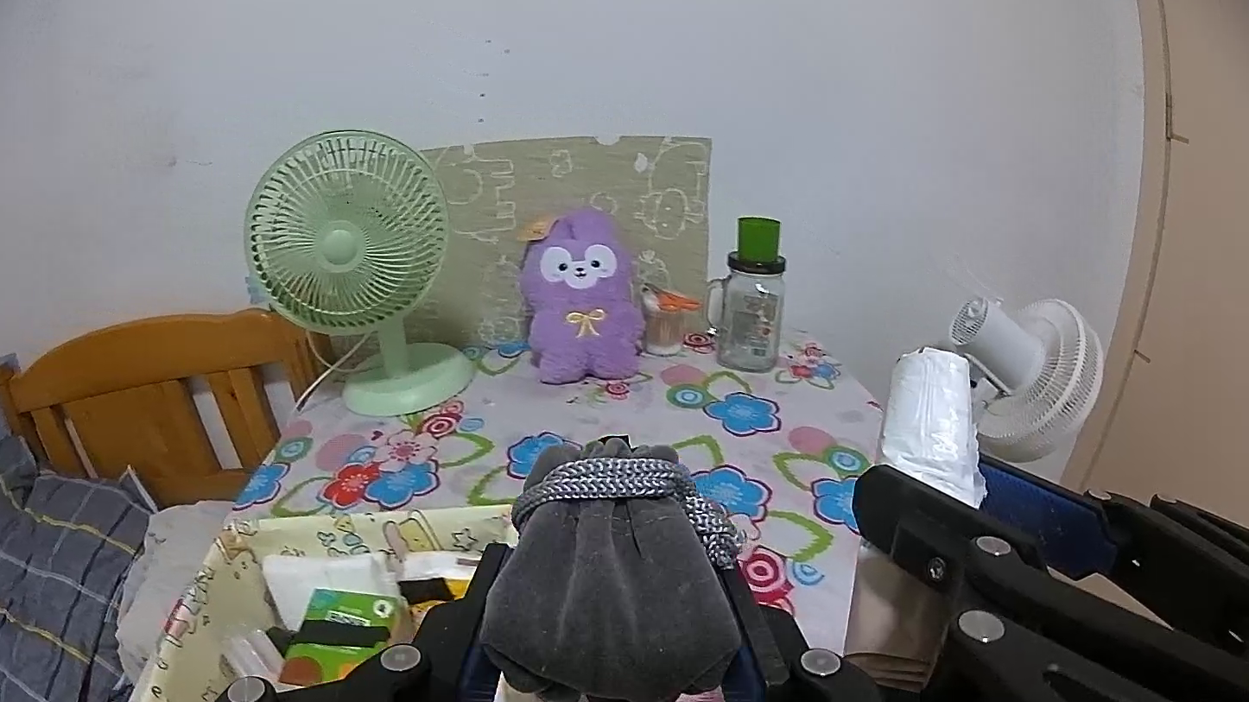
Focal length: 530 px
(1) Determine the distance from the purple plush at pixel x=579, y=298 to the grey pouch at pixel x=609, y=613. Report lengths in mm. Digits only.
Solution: 546
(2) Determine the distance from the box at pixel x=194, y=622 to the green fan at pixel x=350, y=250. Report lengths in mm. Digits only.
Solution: 352
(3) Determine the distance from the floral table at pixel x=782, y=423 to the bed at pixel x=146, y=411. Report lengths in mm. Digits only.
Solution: 1007
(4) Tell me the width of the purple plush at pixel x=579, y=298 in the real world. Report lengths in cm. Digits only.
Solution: 13
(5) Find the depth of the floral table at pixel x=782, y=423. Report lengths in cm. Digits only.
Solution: 54
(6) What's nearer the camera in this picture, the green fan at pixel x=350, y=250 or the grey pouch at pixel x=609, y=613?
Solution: grey pouch
